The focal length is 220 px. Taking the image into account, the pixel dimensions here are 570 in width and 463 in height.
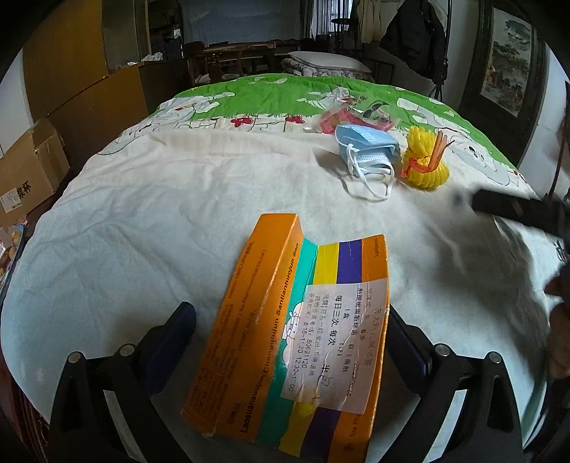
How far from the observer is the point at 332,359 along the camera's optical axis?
0.076m

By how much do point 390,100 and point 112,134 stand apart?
856 mm

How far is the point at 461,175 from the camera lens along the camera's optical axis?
0.181 meters

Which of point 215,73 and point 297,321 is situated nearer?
point 297,321

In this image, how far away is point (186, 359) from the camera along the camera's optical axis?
3.25 inches

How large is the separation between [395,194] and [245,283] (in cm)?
12.7

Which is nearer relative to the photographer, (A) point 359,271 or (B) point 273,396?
(B) point 273,396

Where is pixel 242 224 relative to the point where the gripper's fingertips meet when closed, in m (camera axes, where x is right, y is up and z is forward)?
(-0.026, 0.046, 0.001)

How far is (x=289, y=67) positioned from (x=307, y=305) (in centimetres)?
190.9

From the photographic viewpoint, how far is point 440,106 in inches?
17.02

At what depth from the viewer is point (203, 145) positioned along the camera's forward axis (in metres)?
0.191

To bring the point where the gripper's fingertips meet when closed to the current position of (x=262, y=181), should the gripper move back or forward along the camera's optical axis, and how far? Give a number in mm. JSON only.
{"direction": "forward", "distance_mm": 28}

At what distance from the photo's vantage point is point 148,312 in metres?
0.094

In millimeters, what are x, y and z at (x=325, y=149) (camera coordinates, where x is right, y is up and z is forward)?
(35, 84, 183)

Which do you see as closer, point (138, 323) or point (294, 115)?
point (138, 323)

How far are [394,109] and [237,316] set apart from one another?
1.374 feet

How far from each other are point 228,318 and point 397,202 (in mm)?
136

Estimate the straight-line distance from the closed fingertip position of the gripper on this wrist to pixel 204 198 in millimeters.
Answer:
90

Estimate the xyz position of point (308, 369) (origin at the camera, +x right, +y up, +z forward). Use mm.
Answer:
(9, -51, 77)

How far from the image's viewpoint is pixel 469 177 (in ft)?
0.595

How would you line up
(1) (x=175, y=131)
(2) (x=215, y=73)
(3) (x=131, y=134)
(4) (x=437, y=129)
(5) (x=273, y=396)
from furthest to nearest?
1. (2) (x=215, y=73)
2. (4) (x=437, y=129)
3. (3) (x=131, y=134)
4. (1) (x=175, y=131)
5. (5) (x=273, y=396)

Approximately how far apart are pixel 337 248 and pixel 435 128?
14.37 inches

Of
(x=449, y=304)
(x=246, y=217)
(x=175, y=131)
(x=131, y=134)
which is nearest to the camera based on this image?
(x=449, y=304)

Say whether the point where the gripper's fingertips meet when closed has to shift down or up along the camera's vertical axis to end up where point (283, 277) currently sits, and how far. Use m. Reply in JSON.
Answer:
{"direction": "up", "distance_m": 0.019}

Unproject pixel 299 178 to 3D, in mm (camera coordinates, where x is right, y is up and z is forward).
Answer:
(10, 47, 159)

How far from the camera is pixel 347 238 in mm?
124

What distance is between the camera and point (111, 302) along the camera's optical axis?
94 millimetres
